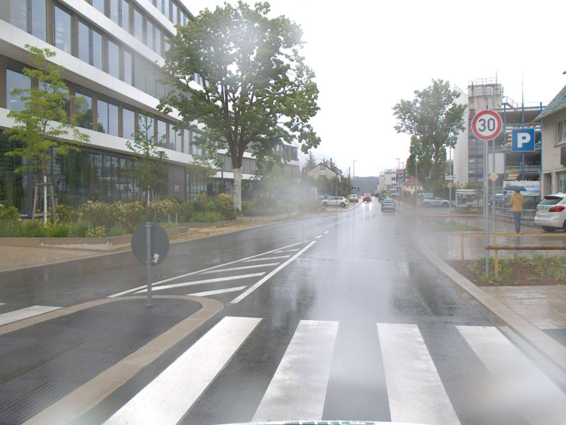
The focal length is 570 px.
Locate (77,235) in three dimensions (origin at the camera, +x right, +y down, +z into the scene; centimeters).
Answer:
(-577, 61, 1622)

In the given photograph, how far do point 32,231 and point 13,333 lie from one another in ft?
39.7

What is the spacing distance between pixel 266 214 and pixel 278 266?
23255 mm

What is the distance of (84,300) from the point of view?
317 inches

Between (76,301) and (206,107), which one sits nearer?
(76,301)

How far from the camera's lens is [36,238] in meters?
16.4

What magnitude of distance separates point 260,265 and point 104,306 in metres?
5.40

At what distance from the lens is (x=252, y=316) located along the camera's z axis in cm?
732

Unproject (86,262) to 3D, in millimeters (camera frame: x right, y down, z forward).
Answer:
(-5520, 1343, 16221)

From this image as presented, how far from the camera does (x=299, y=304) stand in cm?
803

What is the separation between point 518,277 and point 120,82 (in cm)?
4252

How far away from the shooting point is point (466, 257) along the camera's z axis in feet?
46.6

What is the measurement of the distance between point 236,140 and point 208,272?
92.2 feet

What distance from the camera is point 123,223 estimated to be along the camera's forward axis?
2049 centimetres

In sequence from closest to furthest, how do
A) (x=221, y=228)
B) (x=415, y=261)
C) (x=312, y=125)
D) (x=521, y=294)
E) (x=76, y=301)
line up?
(x=76, y=301), (x=521, y=294), (x=415, y=261), (x=221, y=228), (x=312, y=125)

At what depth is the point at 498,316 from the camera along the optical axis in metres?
7.59

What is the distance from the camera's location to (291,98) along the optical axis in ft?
119

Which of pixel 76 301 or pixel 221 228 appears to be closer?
pixel 76 301

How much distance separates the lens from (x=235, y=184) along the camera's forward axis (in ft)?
129

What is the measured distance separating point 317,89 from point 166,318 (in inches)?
1215

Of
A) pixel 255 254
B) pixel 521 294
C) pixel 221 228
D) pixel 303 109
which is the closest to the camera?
pixel 521 294

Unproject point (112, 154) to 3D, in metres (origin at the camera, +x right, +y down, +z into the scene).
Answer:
(-15.17, -4.87, 51.37)

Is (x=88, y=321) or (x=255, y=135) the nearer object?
(x=88, y=321)
